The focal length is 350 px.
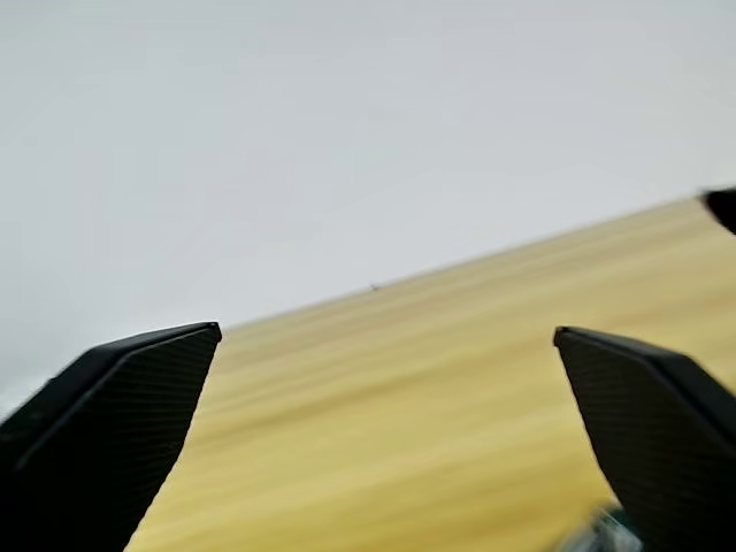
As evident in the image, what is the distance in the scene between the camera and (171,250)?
0.846 metres

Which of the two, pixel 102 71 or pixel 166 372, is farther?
pixel 102 71

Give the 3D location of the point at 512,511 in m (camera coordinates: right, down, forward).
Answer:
(0.078, 0.120, 0.196)

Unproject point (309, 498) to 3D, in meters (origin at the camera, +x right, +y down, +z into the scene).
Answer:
(-0.046, 0.144, 0.251)

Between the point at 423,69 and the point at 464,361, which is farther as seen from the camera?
the point at 423,69

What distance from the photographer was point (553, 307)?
1.513ft

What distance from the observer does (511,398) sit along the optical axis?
0.977 ft

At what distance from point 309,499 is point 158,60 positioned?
2.957ft

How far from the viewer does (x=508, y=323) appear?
45.2cm

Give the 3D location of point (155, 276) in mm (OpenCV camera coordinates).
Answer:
(-537, -53, 862)

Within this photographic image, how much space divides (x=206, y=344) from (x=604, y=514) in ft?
0.670

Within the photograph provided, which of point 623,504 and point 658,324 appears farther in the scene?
point 658,324

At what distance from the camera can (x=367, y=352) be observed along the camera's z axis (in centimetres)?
49.3

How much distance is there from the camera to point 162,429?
7.1 cm

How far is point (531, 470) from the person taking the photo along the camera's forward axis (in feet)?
0.719

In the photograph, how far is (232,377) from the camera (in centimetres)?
54.8

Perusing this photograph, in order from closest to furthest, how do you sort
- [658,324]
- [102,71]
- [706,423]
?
[706,423] < [658,324] < [102,71]

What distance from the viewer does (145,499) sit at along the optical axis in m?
0.065

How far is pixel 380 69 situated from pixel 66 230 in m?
0.813

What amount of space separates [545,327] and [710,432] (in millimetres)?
398

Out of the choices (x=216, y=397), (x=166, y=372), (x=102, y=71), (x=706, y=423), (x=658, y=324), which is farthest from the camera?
(x=102, y=71)

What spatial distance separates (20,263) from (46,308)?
0.120m

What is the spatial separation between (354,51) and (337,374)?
0.702 metres
